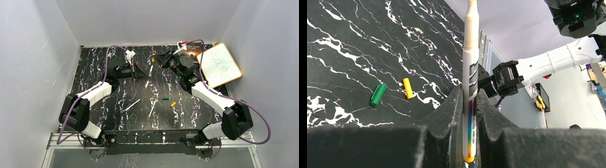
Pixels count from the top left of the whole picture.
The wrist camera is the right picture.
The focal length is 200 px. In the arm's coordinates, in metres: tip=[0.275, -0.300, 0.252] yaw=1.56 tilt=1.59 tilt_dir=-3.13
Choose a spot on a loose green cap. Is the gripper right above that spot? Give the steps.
Loose green cap: pixel (378, 94)
Spot straight below the gripper: (331, 155)
Offset right in the picture ≈ 0.024 m
Offset up in the picture ≈ 0.104 m
Picture right, in the arm's axes = (cos(yaw), sin(yaw)) = (cos(1.56), sin(1.56)) = (0.011, 1.000)
Picture up, in the arm's axes = (-sin(yaw), cos(yaw)) = (-1.000, 0.011)
Move = offset right × picture right + offset up × picture up = 0.024 × (0.011, 1.000) + 0.104 × (-1.000, 0.011) = (-0.104, 0.025) m
Target = tip + move = (0.275, -0.300) + (-0.104, 0.025) = (0.171, -0.275) m
Distance to move = √((-0.104)² + 0.025²) = 0.107 m
Lined up (within 0.02 m)? 0.107 ≥ 0.02, so no
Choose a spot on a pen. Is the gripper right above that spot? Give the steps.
Pen: pixel (470, 56)
Spot straight below the gripper: (331, 155)
Offset right in the picture ≈ -0.031 m (measured parallel to the ground, though from here the point appears right of the landing spot)
Offset up in the picture ≈ -0.002 m
Picture right, in the arm's axes = (cos(yaw), sin(yaw)) = (cos(1.56), sin(1.56)) = (0.011, 1.000)
Picture up, in the arm's axes = (-sin(yaw), cos(yaw)) = (-1.000, 0.011)
Move = offset right × picture right + offset up × picture up = -0.031 × (0.011, 1.000) + (-0.002) × (-1.000, 0.011) = (0.002, -0.031) m
Target = tip + move = (0.275, -0.300) + (0.002, -0.031) = (0.277, -0.331) m
Distance to move = √(0.002² + (-0.031)²) = 0.031 m
Lined up (within 0.02 m)? 0.031 ≥ 0.02, so no
